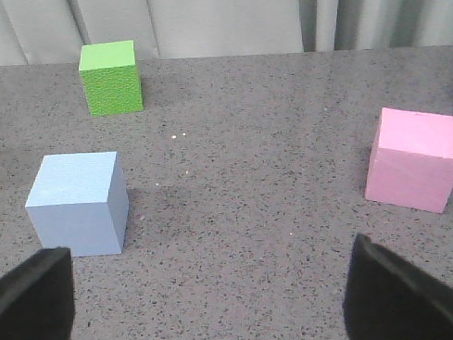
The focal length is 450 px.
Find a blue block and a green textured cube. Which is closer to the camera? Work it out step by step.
Blue block: pixel (78, 199), depth ~ 33.6 cm
Green textured cube: pixel (108, 71), depth ~ 49.6 cm
Depths: 33.6 < 49.6
Answer: blue block
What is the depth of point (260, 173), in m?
0.439
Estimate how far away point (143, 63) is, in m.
0.625
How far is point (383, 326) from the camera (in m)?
0.091
